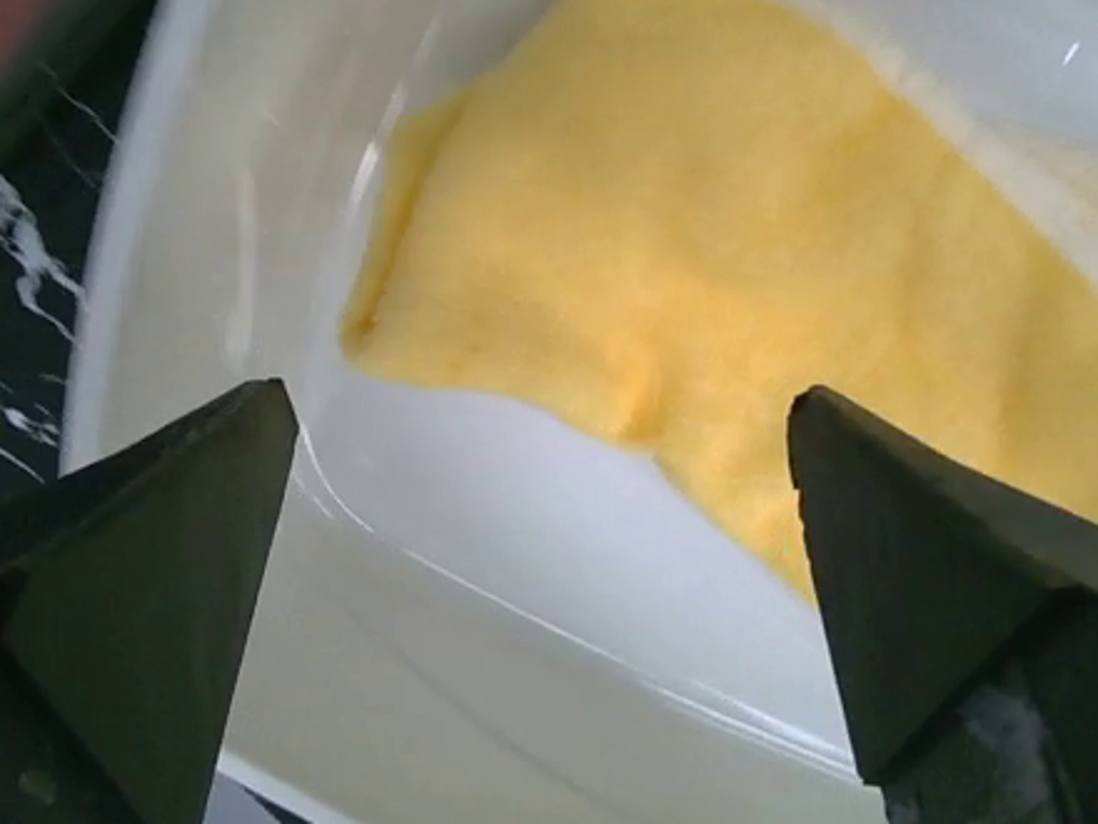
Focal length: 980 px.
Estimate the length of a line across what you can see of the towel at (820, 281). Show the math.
Physical size ≈ 12.7 cm
Opposite edges: (704, 509), (924, 77)
Size in the image = sqrt((924 - 704)^2 + (509 - 77)^2) = 485 px
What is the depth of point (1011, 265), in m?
0.233
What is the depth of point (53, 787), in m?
0.080
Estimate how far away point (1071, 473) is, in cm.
24.4
